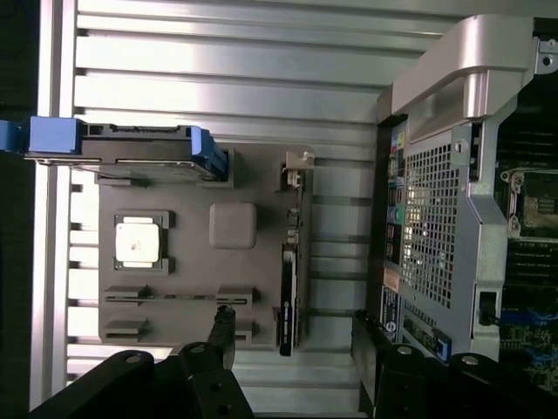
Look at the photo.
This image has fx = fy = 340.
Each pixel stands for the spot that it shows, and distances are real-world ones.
pixel (90, 235) to pixel (75, 22) dist - 8.7 in
deeper object, pixel (540, 325) vs pixel (420, 158) - Pixel (540, 325)
distance camera to pixel (90, 235) - 14.0 in
camera depth of pixel (99, 219) - 13.7 in
pixel (75, 22) range from camera - 13.9 in
